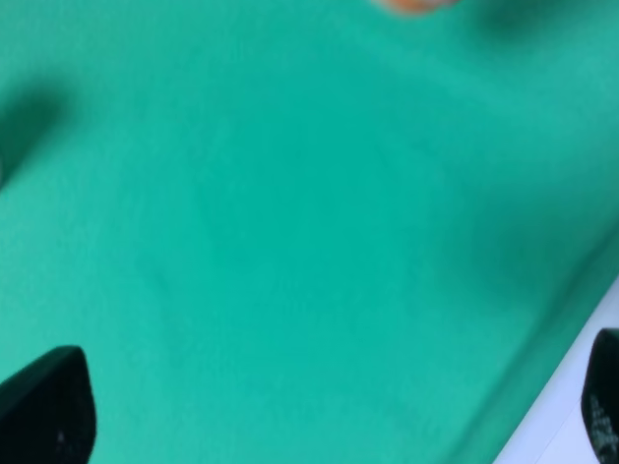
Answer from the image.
estimated 3D distance, the surface at 199,109 to the surface at 300,416 = 8.5 in.
depth of the surface at 464,22 = 16.1 in.
the surface at 199,109 range from camera = 16.2 in.
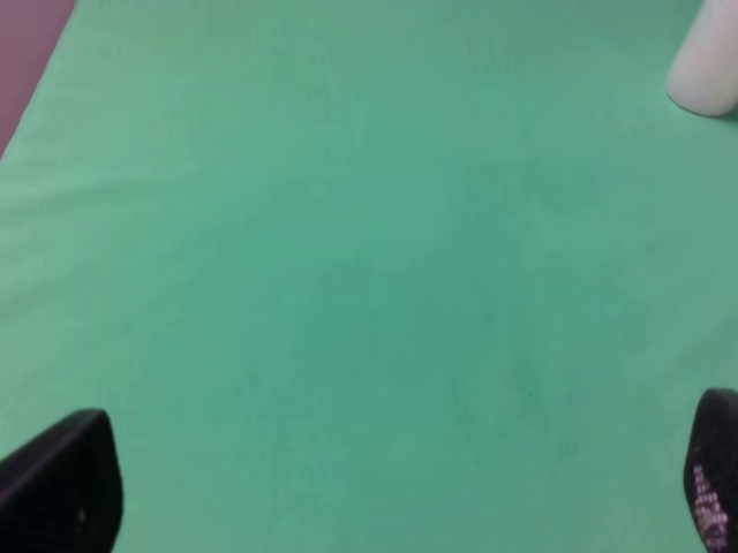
estimated 3D distance, the surface at 622,325 to the surface at 232,187 = 9.3 in.
depth of the surface at 103,236 = 15.9 in.
the surface at 232,187 range from camera = 16.7 in.
